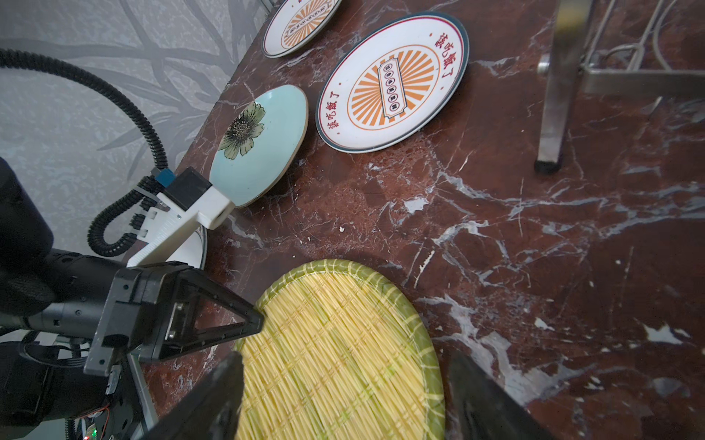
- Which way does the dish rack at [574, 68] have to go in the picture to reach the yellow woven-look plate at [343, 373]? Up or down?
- Down.
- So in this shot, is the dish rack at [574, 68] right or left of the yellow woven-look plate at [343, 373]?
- Right.
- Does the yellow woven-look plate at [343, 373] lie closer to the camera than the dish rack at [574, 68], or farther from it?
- Farther.
